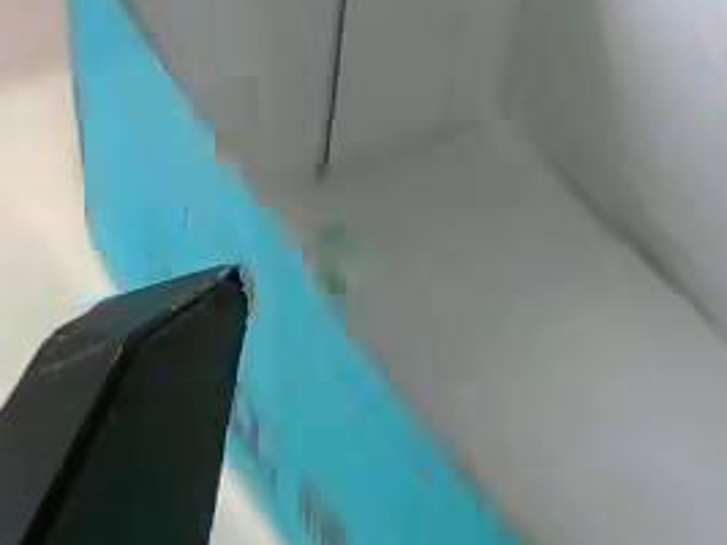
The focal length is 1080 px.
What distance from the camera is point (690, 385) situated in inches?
10.53

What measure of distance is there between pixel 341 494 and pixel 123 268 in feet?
0.323

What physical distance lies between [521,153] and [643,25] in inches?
2.44

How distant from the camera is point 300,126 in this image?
29.1 centimetres

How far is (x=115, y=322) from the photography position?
0.288 feet

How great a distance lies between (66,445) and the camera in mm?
71

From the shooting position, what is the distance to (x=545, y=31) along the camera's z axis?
0.980 ft

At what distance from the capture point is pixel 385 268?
285mm

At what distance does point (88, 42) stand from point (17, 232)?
0.233ft

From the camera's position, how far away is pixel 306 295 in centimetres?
16.7

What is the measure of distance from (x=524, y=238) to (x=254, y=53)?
8.9 cm

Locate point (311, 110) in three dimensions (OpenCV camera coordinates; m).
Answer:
(-0.013, -0.043, 0.289)

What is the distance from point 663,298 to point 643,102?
54 millimetres

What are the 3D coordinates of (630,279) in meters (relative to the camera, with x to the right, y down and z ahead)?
(0.074, 0.002, 0.290)

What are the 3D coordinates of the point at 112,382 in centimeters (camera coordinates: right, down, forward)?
(-1.7, 0.8, 7.7)

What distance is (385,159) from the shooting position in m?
0.314

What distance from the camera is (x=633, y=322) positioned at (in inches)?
11.04

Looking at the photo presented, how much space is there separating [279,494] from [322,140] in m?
0.114
